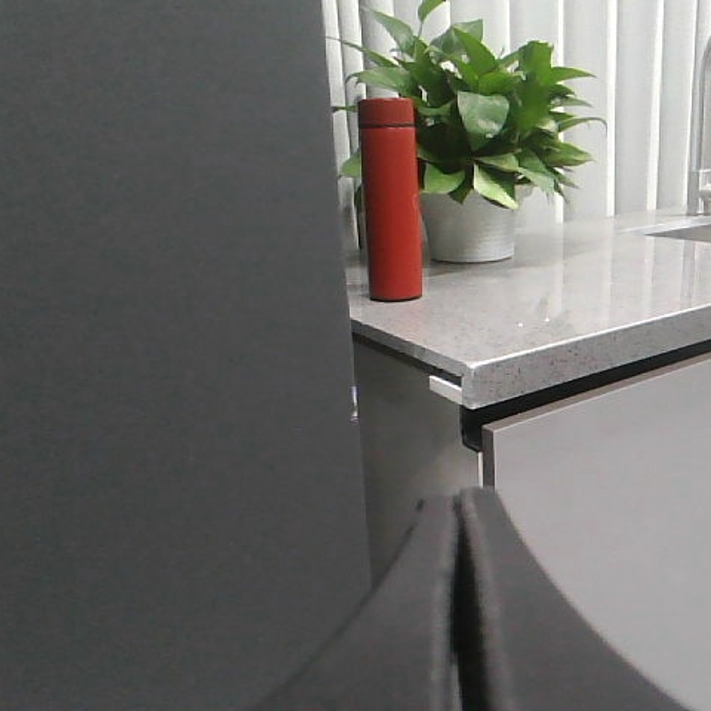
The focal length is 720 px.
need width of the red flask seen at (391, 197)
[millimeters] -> 67 millimetres
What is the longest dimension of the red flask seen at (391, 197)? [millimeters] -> 242 millimetres
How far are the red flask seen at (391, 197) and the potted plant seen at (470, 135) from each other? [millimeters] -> 195 millimetres
